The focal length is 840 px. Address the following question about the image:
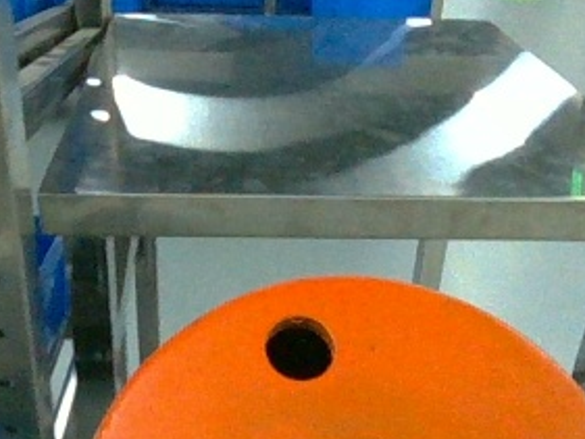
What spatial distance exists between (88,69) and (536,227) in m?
0.536

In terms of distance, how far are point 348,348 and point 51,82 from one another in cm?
78.1

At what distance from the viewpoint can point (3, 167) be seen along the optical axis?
22.13 inches

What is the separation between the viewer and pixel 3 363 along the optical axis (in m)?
0.640

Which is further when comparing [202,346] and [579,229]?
[579,229]

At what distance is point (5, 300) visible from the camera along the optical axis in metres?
0.612

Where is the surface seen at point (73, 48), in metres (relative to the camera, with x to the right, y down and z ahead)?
(-0.247, -0.192, 0.943)

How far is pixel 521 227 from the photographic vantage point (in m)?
0.708

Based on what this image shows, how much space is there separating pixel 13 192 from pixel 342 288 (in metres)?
0.542

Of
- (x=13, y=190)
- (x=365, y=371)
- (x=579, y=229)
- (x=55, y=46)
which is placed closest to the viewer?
(x=365, y=371)

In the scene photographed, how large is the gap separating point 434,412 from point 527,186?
68.9 cm

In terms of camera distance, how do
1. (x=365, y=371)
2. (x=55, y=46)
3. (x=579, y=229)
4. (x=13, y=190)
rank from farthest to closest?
(x=55, y=46) > (x=579, y=229) > (x=13, y=190) > (x=365, y=371)

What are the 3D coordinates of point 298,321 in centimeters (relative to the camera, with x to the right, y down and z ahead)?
(0.0, 0.9, 7.0)

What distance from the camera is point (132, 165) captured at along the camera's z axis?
72.0cm

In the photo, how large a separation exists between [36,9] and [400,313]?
1.108 m

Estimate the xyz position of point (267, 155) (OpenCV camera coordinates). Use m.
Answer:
(-0.024, -0.057, 0.766)

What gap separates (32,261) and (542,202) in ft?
1.347

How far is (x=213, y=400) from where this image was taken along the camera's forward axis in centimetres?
6.6

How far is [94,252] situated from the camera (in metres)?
0.688

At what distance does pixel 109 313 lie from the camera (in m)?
0.726

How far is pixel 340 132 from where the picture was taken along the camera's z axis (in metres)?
0.824

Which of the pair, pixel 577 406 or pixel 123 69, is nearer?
pixel 577 406
